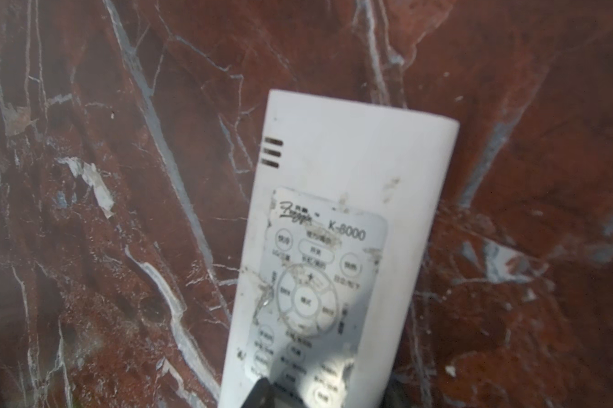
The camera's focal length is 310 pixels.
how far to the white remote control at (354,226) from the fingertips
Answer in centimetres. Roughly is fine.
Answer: 5 cm.
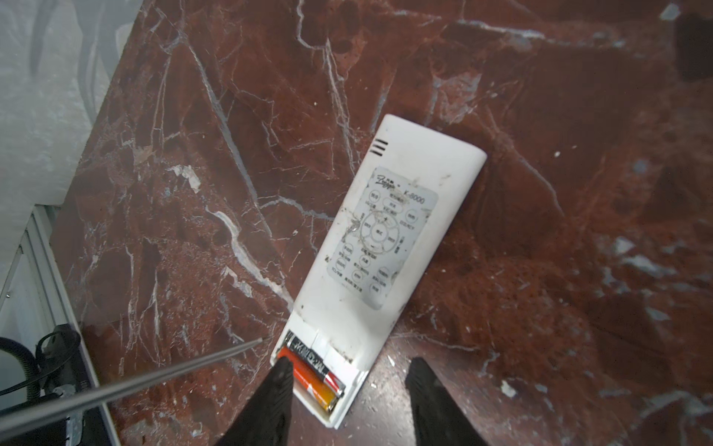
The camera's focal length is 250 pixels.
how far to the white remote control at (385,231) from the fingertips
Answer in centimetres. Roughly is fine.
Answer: 6 cm.
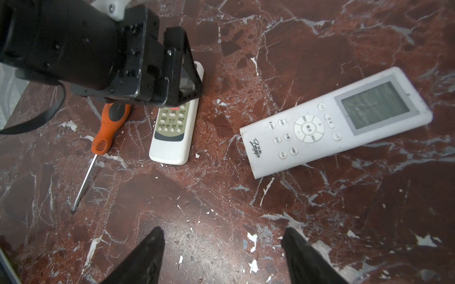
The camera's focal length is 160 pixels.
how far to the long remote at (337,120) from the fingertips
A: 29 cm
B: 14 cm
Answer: B
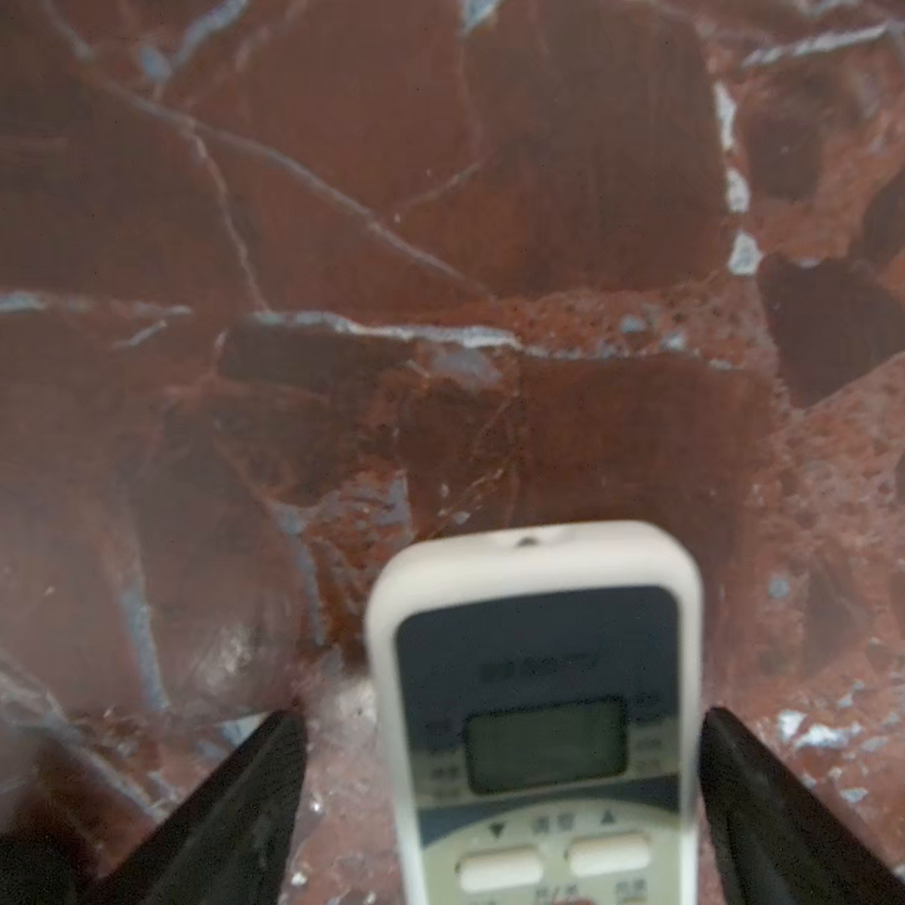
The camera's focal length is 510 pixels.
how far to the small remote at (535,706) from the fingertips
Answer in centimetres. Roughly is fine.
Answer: 2 cm.
